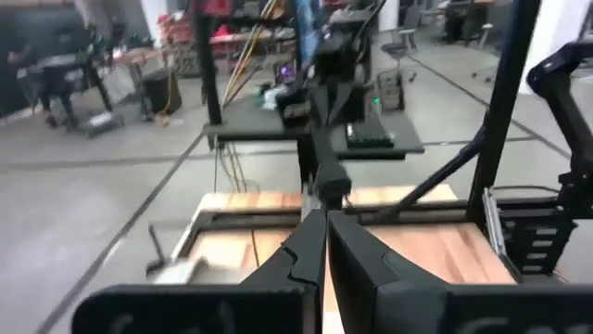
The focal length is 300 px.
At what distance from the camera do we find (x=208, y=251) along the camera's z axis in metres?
0.772

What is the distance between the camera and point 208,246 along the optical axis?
0.791m

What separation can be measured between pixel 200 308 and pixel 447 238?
2.840ft

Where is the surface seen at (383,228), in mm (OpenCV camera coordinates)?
(233, 164, 835)

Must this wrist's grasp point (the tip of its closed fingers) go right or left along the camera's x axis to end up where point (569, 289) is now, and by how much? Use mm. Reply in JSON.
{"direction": "right", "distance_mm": 22}

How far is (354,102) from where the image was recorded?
42.7cm

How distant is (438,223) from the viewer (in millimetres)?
832

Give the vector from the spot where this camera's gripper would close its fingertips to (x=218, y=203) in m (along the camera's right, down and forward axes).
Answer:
(-0.267, 0.089, 0.841)

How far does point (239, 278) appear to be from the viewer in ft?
1.914

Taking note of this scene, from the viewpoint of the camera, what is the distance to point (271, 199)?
37.43 inches

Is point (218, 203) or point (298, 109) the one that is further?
point (218, 203)

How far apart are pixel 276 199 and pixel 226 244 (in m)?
0.223

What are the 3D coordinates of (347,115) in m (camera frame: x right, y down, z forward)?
(0.069, -0.077, 0.429)

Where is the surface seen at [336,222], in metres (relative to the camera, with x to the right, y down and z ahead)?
(0.011, 0.016, 0.093)

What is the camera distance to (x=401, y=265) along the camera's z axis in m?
0.065

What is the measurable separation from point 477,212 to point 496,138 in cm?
22.1

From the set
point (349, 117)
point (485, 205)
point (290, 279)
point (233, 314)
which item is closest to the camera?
point (233, 314)

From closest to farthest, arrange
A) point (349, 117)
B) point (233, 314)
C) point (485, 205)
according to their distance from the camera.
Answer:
point (233, 314), point (349, 117), point (485, 205)

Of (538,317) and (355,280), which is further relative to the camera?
(355,280)

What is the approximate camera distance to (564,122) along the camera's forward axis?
27.70 inches

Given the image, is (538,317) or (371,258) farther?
(371,258)

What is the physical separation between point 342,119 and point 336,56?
0.091m

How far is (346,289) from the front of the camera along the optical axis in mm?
78

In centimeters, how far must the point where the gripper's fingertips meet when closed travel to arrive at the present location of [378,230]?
76.5

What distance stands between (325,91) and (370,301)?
15.64 inches

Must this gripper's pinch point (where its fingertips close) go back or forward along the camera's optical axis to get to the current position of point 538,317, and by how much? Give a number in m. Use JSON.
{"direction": "back", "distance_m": 0.074}

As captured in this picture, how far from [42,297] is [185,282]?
83.51 inches
